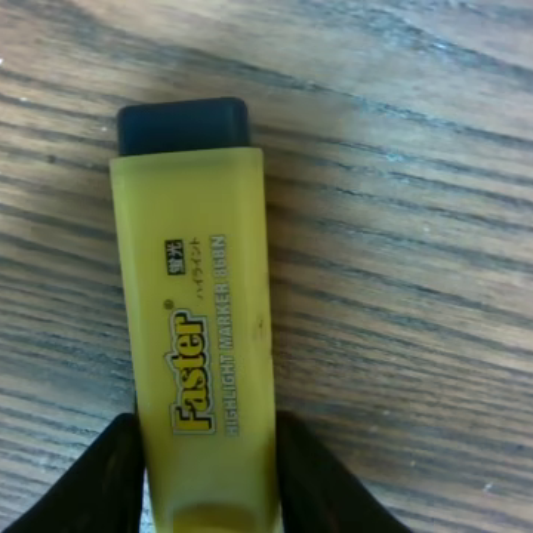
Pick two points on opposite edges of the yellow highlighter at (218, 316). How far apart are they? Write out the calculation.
Actual size ≈ 2.4 cm
Endpoints: (130, 321), (269, 314)
Apparent size = √((269 − 130)² + (321 − 314)²) = 139 px
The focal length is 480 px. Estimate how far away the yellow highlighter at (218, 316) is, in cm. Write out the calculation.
Distance from the camera = focal length × actual size ÷ apparent size = 480 × 2.4 ÷ 139 = 8.3 cm
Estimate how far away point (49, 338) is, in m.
0.099
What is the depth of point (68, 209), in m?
0.094
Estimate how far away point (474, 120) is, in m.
0.085
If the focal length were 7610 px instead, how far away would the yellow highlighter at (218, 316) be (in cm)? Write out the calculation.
Distance from the camera = focal length × actual size ÷ apparent size = 7610 × 2.4 ÷ 139 = 131.4 cm
